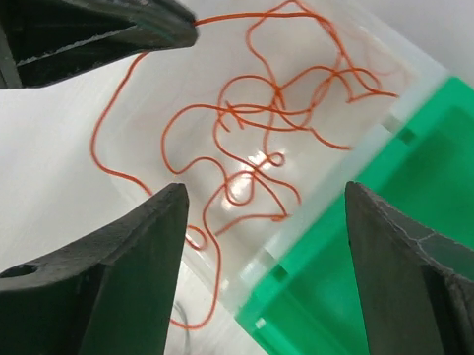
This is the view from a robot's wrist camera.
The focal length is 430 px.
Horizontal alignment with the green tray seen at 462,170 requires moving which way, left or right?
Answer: Right.
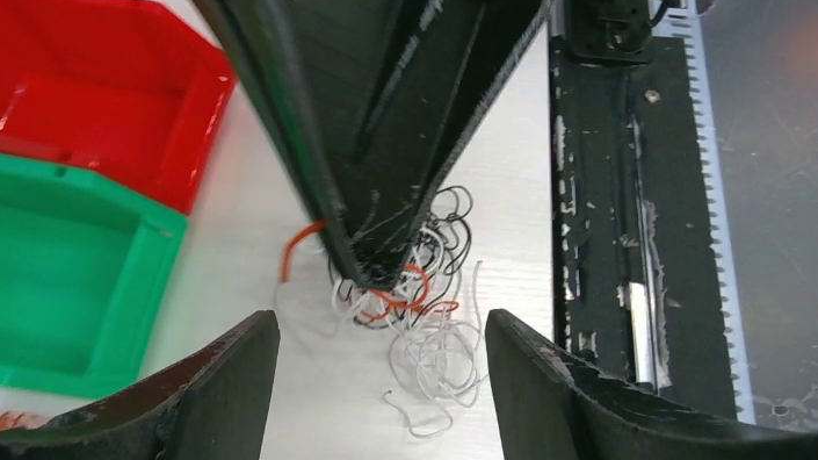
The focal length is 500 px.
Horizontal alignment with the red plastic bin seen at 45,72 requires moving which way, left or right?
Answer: Left.
